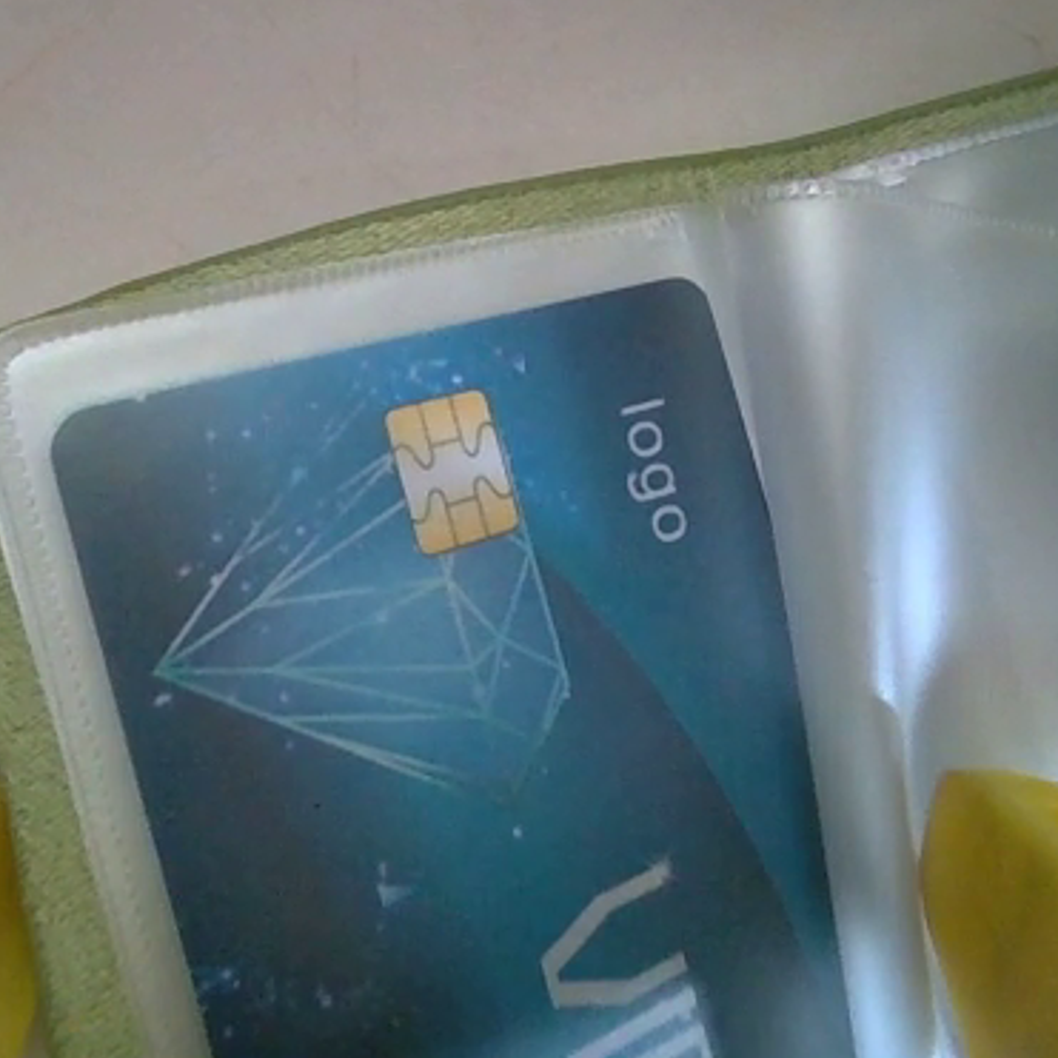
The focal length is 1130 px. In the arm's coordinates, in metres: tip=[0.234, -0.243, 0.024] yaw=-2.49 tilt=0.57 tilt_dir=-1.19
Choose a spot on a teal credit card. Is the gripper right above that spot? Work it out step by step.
Teal credit card: at (440, 603)
Where the gripper would land: (487, 832)
Offset right in the image ≈ -0.005 m
Offset up in the image ≈ 0.020 m
Image right, in the arm's axes = (cos(yaw), sin(yaw)) = (cos(-2.49), sin(-2.49)) = (-0.795, -0.606)
Image up, in the arm's axes = (-sin(yaw), cos(yaw)) = (0.606, -0.795)
Move = offset right · image right + offset up · image up = -0.005 · (-0.795, -0.606) + 0.020 · (0.606, -0.795) = (0.016, -0.013) m
Goal = tip + move = (0.234, -0.243) + (0.016, -0.013) = (0.250, -0.256) m
Length of the move = √(0.016² + (-0.013)²) = 0.021 m
Lined up (within 0.02 m)? 0.021 ≥ 0.02, so no
